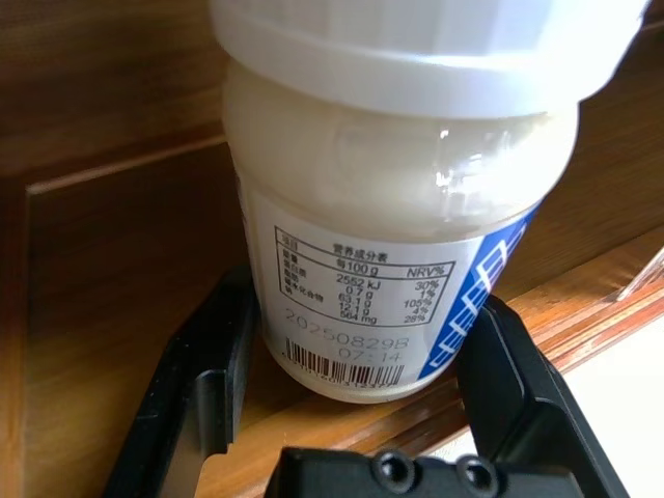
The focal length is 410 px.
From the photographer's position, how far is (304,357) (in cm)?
8.0

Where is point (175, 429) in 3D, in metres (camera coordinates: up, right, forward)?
(-0.027, -0.023, 0.061)

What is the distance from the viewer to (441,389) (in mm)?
99

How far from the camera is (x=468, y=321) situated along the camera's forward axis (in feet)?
0.248

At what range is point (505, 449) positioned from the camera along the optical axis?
75 millimetres

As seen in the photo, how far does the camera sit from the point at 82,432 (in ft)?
0.322

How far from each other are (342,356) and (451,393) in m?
0.039

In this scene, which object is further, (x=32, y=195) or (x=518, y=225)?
(x=32, y=195)

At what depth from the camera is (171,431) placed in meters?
0.061

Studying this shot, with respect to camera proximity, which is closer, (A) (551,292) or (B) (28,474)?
(B) (28,474)

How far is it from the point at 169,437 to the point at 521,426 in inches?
2.33

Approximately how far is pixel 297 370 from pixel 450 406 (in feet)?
0.130

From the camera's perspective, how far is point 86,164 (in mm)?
163

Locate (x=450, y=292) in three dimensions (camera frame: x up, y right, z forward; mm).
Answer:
(-7, 19, 65)

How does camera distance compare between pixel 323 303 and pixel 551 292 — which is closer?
pixel 323 303

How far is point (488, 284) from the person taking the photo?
7.0cm

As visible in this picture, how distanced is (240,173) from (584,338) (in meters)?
0.103

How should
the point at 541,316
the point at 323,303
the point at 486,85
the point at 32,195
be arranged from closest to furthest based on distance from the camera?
the point at 486,85
the point at 323,303
the point at 541,316
the point at 32,195

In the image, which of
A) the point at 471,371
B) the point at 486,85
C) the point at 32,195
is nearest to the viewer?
the point at 486,85

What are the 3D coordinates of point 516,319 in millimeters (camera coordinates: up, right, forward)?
(-14, 38, 83)

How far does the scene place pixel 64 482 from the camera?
0.298 feet

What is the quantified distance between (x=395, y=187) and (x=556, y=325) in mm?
87
